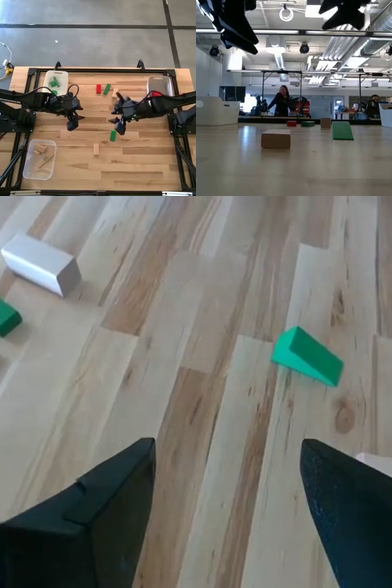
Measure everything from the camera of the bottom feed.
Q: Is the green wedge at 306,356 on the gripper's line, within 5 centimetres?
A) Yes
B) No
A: B
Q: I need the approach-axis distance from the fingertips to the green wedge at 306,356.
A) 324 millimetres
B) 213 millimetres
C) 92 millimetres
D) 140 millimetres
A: B
